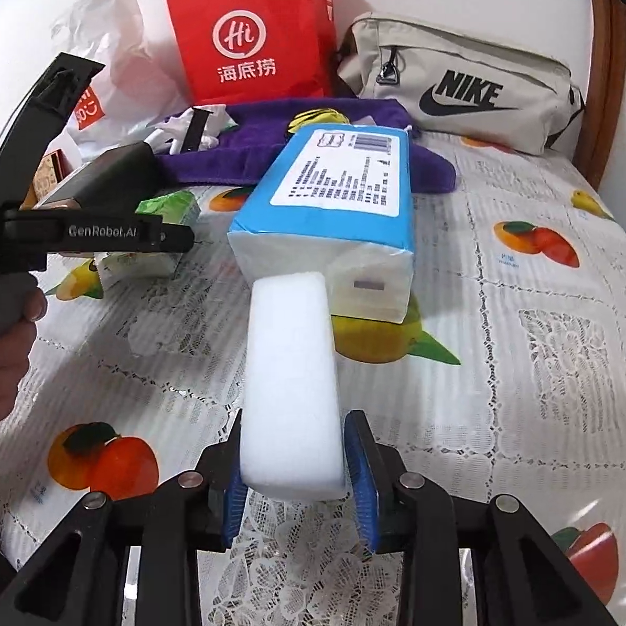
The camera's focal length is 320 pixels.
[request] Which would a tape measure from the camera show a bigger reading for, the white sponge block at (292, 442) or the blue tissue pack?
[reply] the blue tissue pack
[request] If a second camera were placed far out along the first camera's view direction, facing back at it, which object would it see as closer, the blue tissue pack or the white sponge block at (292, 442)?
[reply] the blue tissue pack
